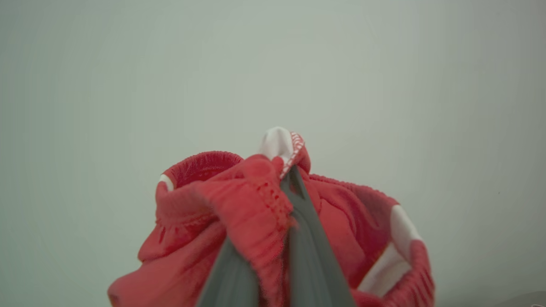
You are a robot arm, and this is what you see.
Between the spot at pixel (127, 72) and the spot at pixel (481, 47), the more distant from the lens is the spot at pixel (481, 47).
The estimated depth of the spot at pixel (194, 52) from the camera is 38.1 cm.
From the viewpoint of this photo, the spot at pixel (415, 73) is 43.8 cm away.
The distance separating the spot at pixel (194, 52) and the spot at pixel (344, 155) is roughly 33.7 cm.
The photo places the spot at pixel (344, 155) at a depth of 44.8 cm.
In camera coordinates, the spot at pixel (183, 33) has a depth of 36.9 cm.
